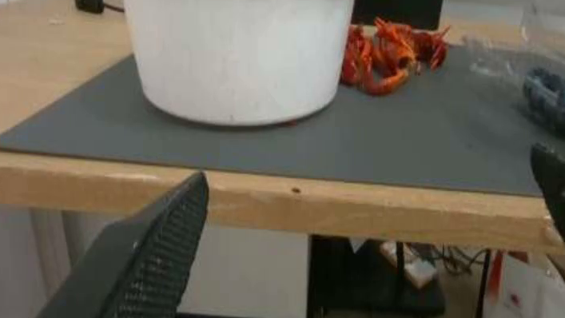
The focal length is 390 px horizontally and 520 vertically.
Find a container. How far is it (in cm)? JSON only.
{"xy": [237, 34], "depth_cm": 28.4}
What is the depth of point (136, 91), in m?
0.37
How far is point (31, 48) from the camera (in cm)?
46.2
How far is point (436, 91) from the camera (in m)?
0.44
